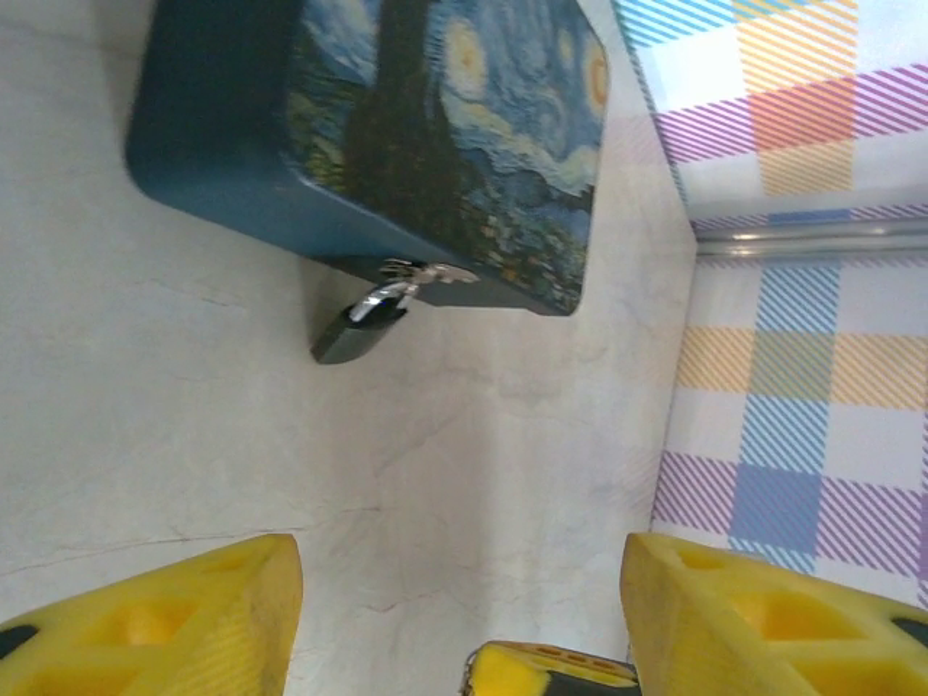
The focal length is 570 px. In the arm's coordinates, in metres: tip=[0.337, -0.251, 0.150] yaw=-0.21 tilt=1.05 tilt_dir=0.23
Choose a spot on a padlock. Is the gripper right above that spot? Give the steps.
Padlock: pixel (360, 325)
Where the gripper would land: (76, 457)
Offset right in the image ≈ 0.084 m
Offset up in the image ≈ 0.035 m
Image right, in the arm's axes = (cos(yaw), sin(yaw)) = (cos(-0.21), sin(-0.21)) = (0.978, -0.208)
Image up, in the arm's axes = (-sin(yaw), cos(yaw)) = (0.208, 0.978)
Move = offset right × image right + offset up × image up = 0.084 × (0.978, -0.208) + 0.035 × (0.208, 0.978) = (0.089, 0.017) m
Goal = tip + move = (0.337, -0.251) + (0.089, 0.017) = (0.426, -0.234) m
Distance to move = √(0.089² + 0.017²) = 0.091 m
Lined up (within 0.02 m)? 0.091 ≥ 0.02, so no
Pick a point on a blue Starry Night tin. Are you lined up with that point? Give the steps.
Blue Starry Night tin: pixel (435, 131)
Where the gripper would land: (76, 457)
Offset right in the image ≈ 0.065 m
Offset up in the image ≈ 0.094 m
Image right, in the arm's axes = (cos(yaw), sin(yaw)) = (cos(-0.21), sin(-0.21)) = (0.978, -0.208)
Image up, in the arm's axes = (-sin(yaw), cos(yaw)) = (0.208, 0.978)
Move = offset right × image right + offset up × image up = 0.065 × (0.978, -0.208) + 0.094 × (0.208, 0.978) = (0.083, 0.078) m
Goal = tip + move = (0.337, -0.251) + (0.083, 0.078) = (0.420, -0.173) m
Distance to move = √(0.083² + 0.078²) = 0.114 m
Lined up (within 0.02 m)? 0.114 ≥ 0.02, so no
